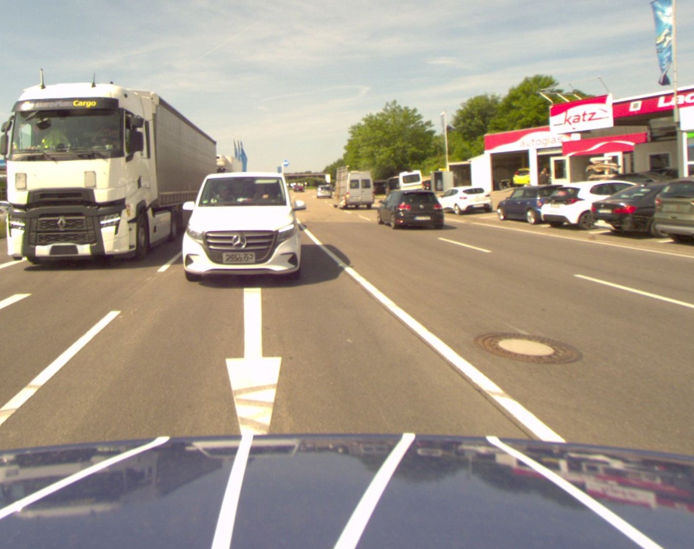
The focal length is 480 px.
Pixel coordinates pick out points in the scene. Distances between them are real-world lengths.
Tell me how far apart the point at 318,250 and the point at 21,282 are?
6.95m

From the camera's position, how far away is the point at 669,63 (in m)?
22.5

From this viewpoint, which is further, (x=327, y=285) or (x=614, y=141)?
(x=614, y=141)

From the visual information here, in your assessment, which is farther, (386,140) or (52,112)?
(386,140)

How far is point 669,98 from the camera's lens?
2215 centimetres

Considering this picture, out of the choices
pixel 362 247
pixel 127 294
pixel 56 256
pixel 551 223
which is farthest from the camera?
pixel 551 223

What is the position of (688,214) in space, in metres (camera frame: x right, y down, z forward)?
(7.29, -1.47, 12.27)

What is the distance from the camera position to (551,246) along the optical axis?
13629 millimetres

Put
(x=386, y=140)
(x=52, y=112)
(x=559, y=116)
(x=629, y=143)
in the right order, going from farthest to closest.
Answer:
1. (x=386, y=140)
2. (x=629, y=143)
3. (x=559, y=116)
4. (x=52, y=112)

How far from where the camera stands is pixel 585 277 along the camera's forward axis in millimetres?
9315

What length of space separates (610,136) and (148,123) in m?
30.8

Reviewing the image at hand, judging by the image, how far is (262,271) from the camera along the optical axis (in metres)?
6.88

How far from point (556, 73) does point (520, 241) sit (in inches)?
1567

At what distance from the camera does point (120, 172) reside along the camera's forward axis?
839cm

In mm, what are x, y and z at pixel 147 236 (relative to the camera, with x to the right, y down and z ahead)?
(-4604, -820, 10254)

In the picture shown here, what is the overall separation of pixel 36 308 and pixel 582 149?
1381 inches

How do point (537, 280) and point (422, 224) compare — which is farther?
point (422, 224)

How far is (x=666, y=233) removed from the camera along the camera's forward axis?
13.0 m

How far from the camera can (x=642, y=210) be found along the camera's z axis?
14262 mm

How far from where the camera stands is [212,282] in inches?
277

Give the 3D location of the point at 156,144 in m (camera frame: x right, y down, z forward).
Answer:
(-4.77, -3.19, 10.93)

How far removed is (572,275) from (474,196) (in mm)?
16715

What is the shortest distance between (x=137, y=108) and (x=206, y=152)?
1044 cm
